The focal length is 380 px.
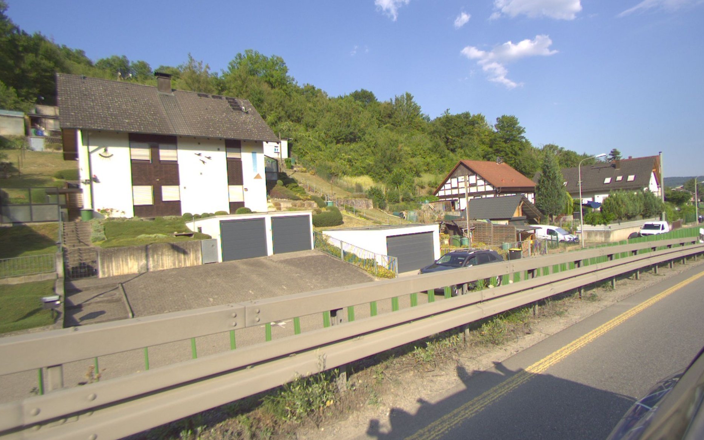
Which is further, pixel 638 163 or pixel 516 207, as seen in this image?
pixel 638 163

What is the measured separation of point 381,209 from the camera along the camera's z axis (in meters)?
43.0

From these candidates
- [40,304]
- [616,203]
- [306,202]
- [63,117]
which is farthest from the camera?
[616,203]

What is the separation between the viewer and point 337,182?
51.1 metres

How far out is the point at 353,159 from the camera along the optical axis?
188 feet

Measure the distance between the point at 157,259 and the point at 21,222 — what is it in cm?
933

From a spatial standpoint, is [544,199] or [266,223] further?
[544,199]

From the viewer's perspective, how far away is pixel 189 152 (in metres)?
26.9

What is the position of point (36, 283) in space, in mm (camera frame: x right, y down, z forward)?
(-12507, 2398, 14704)

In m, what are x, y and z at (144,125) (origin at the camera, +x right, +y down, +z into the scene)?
(-13.91, -6.08, 24.97)

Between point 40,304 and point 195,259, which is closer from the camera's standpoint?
point 40,304

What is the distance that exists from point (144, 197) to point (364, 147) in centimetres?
4212

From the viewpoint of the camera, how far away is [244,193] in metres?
29.4

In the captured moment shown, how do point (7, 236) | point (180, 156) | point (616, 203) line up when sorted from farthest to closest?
point (616, 203), point (180, 156), point (7, 236)

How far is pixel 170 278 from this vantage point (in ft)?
54.8

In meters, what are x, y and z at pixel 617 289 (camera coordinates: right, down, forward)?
(5.73, 1.44, 8.21)

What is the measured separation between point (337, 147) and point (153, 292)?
44872mm

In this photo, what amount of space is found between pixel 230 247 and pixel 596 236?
35721 mm

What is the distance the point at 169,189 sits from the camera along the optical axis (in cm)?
2614

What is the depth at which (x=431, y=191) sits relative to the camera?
195ft

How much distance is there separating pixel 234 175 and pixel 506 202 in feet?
88.1

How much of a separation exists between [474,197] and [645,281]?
34.6 m

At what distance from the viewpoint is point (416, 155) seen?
7645 cm
